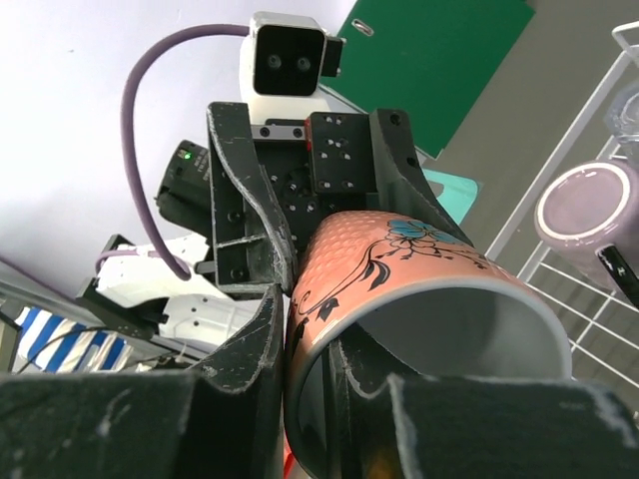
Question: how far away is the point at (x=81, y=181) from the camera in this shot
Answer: ~73.3cm

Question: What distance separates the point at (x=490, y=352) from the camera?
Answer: ~13.3cm

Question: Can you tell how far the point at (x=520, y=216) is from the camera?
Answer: ~39.8cm

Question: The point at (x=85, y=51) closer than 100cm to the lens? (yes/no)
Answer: Yes

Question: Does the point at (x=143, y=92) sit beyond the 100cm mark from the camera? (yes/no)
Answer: No

